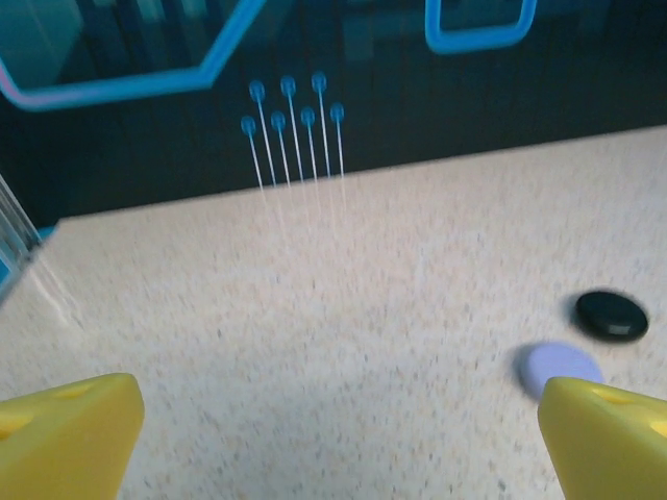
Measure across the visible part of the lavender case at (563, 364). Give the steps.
Real span ≈ 5.0 cm
Edge pixels: (519, 376), (591, 357)
Apparent span = sqrt((591 - 519)^2 + (376 - 357)^2) = 74 px
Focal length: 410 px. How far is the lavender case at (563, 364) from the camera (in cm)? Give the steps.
Distance from the camera = focal length * real span / apparent span = 410 * 5.0 / 74 = 27.7 cm
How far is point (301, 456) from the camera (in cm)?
25.6
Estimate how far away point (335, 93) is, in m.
0.49
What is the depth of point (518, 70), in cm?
50.7
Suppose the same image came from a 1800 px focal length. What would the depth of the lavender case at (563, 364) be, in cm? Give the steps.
Distance from the camera = focal length * real span / apparent span = 1800 * 5.0 / 74 = 121.6 cm
